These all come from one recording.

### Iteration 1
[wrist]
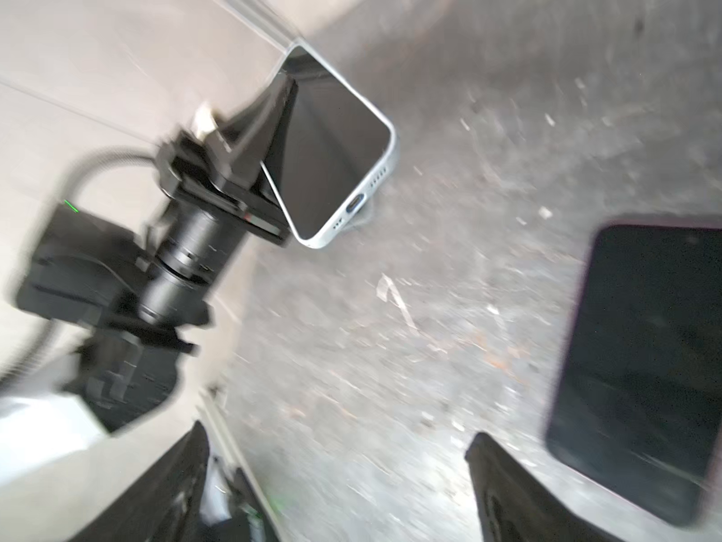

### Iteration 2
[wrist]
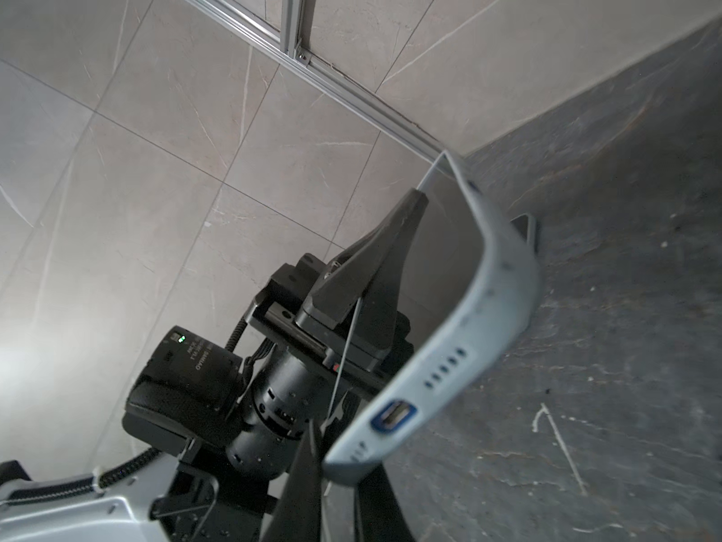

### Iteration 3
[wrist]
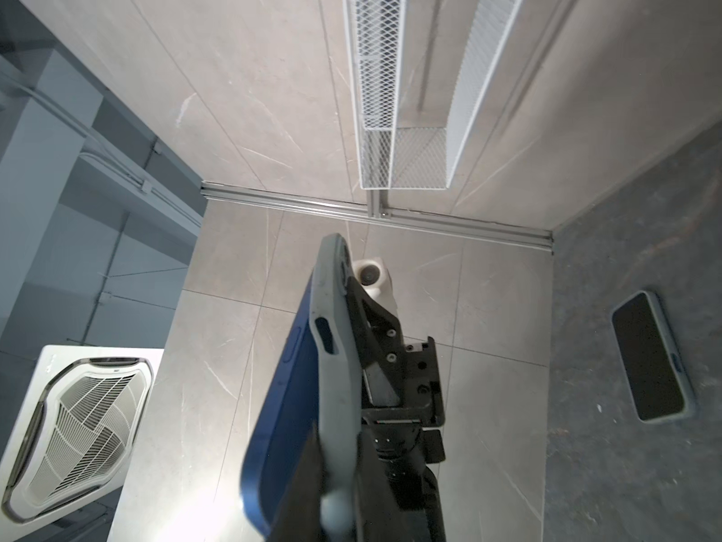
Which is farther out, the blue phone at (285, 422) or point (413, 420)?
point (413, 420)
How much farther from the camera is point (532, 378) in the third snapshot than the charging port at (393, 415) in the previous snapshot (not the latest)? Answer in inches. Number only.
26.2
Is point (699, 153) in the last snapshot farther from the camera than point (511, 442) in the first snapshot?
Yes
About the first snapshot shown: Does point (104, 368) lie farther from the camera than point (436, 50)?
No
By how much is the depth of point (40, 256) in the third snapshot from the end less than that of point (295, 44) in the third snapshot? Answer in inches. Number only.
9.2
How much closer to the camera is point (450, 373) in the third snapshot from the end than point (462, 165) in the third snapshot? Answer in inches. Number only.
13.0
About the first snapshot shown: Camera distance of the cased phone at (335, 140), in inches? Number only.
6.9
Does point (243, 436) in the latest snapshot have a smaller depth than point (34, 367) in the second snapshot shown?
No
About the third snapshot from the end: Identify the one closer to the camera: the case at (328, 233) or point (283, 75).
case at (328, 233)
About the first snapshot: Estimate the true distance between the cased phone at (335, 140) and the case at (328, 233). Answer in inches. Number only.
2.1
